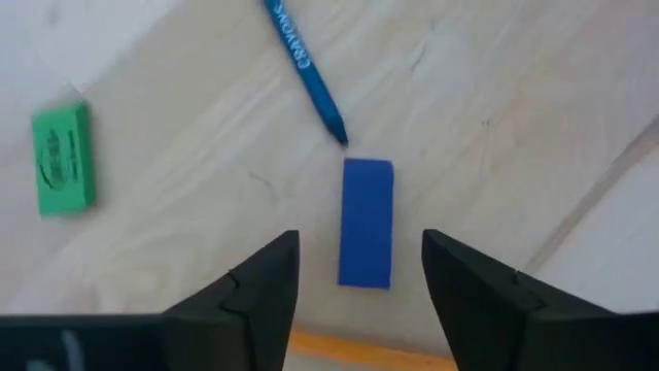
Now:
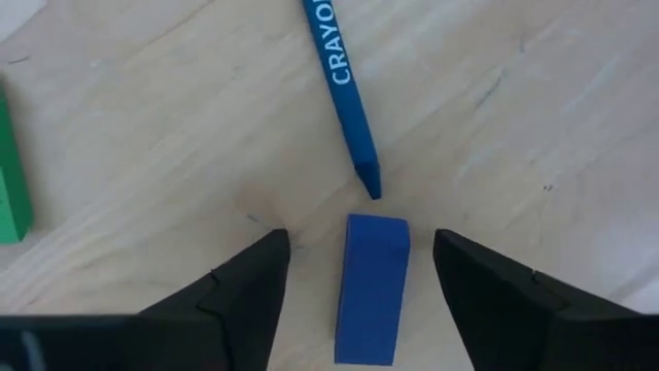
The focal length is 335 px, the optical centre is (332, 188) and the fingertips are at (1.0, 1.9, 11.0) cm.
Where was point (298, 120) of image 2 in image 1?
[279, 101]
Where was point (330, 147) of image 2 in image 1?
[305, 116]
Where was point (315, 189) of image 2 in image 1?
[299, 147]
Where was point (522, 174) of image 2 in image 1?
[460, 115]
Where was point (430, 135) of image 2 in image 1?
[381, 97]
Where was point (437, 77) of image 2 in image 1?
[376, 58]
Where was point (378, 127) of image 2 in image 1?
[339, 97]
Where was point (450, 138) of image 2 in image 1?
[396, 97]
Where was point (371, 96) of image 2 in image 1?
[330, 77]
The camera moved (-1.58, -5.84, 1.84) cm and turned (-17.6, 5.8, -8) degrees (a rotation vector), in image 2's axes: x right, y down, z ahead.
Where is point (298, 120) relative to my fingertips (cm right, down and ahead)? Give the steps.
In image 1: (279, 101)
Lens distortion: small
Corrected for the turn = (279, 101) rotated by (17.6, -5.8, 8) degrees = (256, -37)
Disparity in y = -37 - 120 = -157 px
Pixels from centre = -37 - 188 = -225 px
Depth = (focal length × move down - pixels from centre × move ahead) / disparity = (335 × (-5.84) - (-225) × 1.84) / (-157) = (-1956.4 - (-414)) / (-157) = -1542.4 / (-157) = 9.8 cm
Right of the camera = (x - centre x) × depth / focal length = (298 - 332) × 9.8 / 335 = -1.0 cm
Down from the camera = (y - centre y) × depth / focal length = (120 - 188) × 9.8 / 335 = -2.0 cm
Offset = (right, down, depth) - fingertips = (-1.0, -2.0, 9.8) - (1.0, 1.9, 11.0) = (-2.0, -3.9, -1.2) cm
If I closed now, would that point be between the fingertips? no
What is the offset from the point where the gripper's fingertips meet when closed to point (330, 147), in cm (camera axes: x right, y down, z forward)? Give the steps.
In image 1: (305, 116)
Lens distortion: small
Corrected for the turn = (305, 116) rotated by (17.6, -5.8, 8) degrees = (284, -11)
Disparity in y = -11 - 147 = -158 px
Pixels from centre = -11 - 188 = -199 px
Depth = (focal length × move down - pixels from centre × move ahead) / disparity = (335 × (-5.84) - (-199) × 1.84) / (-158) = (-1956.4 - (-366.16)) / (-158) = -1590.24 / (-158) = 10.1 cm
Right of the camera = (x - centre x) × depth / focal length = (330 - 332) × 10.1 / 335 = -0.1 cm
Down from the camera = (y - centre y) × depth / focal length = (147 - 188) × 10.1 / 335 = -1.2 cm
Offset = (right, down, depth) - fingertips = (-0.1, -1.2, 10.1) - (1.0, 1.9, 11.0) = (-1.1, -3.1, -0.9) cm
If I closed now, would that point be between the fingertips? no
